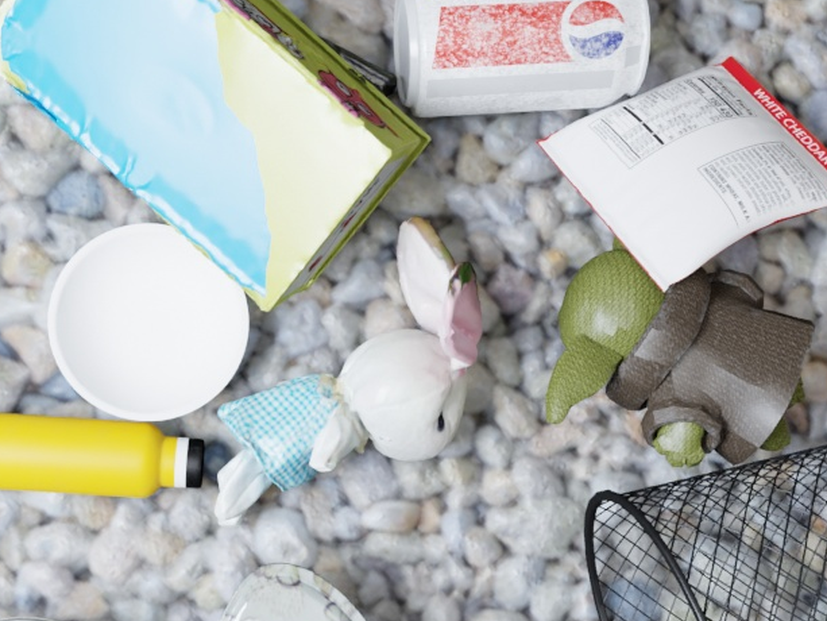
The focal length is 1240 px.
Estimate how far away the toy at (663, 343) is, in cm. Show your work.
Endpoints: (559, 334), (804, 392)
Actual span ~ 14.5 cm
Span in pixels = sqrt((804 - 559)**2 + (392 - 334)**2) = 252 px
Depth = focal length * actual span / span in pixels = 1240 * 14.5 / 252 = 71.3 cm
